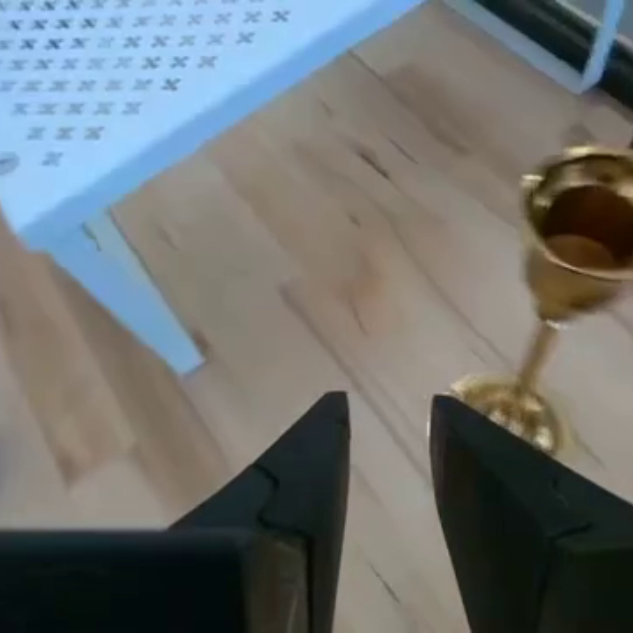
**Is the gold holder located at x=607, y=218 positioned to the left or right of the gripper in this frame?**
right

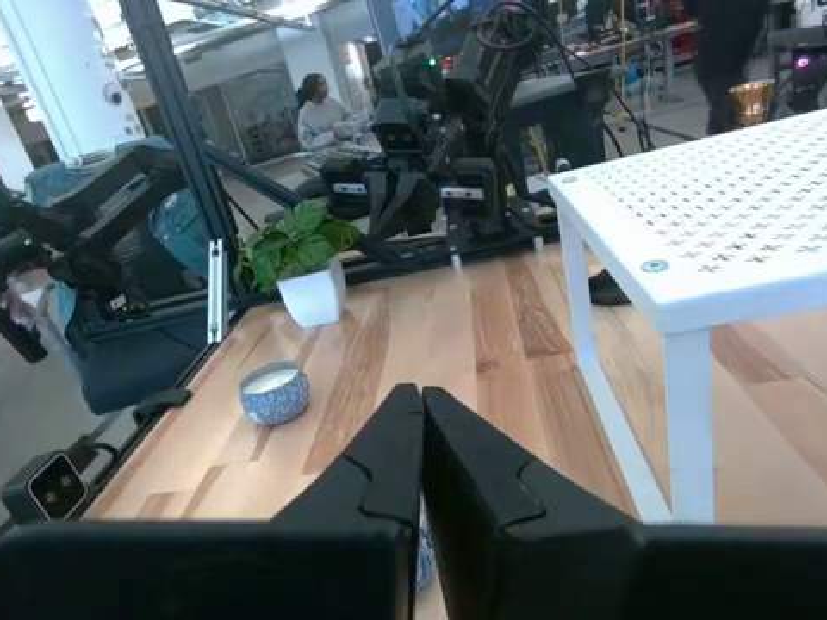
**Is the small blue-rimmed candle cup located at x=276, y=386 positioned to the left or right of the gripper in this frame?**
left

